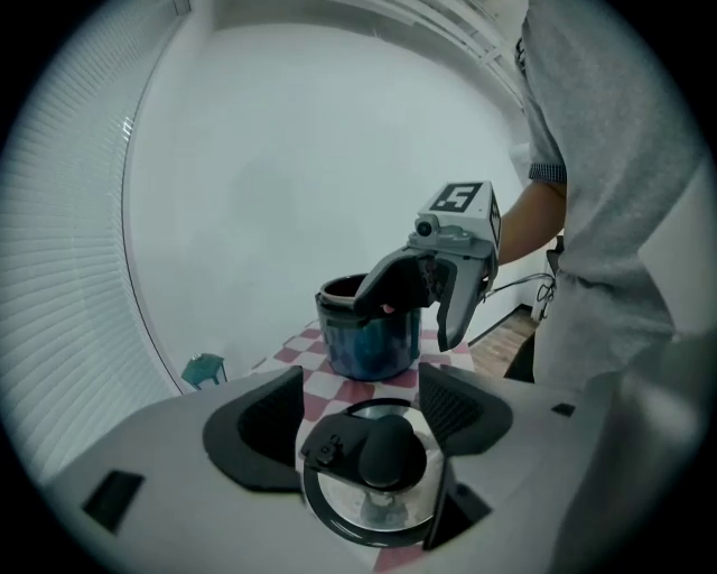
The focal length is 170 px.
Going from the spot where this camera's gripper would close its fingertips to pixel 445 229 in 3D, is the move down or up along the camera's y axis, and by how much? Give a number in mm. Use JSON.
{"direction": "up", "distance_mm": 115}

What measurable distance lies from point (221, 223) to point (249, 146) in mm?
344

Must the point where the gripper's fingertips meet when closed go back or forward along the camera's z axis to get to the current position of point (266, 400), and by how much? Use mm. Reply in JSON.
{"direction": "back", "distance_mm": 43}

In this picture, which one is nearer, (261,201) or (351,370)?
(351,370)

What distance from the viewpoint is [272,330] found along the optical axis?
0.713 m

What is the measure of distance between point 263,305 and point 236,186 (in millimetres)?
509

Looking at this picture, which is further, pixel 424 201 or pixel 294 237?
pixel 424 201

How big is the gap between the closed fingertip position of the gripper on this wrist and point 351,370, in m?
0.289

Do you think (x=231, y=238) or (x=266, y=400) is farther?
(x=231, y=238)

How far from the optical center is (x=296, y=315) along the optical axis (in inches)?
29.23

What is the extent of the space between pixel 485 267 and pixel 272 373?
0.198 metres

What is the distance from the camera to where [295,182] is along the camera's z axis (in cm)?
62.0

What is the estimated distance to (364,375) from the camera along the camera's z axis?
0.354m

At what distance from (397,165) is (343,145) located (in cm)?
29.9

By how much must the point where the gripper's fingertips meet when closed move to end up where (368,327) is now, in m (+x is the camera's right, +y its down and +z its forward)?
(0.009, 0.029, 0.201)

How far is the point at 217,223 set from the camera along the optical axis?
0.536 meters

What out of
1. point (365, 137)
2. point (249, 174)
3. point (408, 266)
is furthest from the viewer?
point (365, 137)

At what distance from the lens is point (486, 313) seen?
1.440m

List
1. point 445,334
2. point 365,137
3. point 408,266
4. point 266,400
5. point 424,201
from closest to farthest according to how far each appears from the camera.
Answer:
1. point 266,400
2. point 445,334
3. point 408,266
4. point 365,137
5. point 424,201

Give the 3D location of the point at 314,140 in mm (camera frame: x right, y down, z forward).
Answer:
(-197, -635, 602)

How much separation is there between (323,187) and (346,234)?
234 mm

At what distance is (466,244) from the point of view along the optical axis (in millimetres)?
155

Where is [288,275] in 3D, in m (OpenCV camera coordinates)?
(-0.302, -0.038, 0.694)

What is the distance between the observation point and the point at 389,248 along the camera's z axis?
856mm

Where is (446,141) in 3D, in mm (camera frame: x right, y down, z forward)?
(590, -959, 861)

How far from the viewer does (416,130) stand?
2.513 ft

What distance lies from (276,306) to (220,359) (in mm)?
475
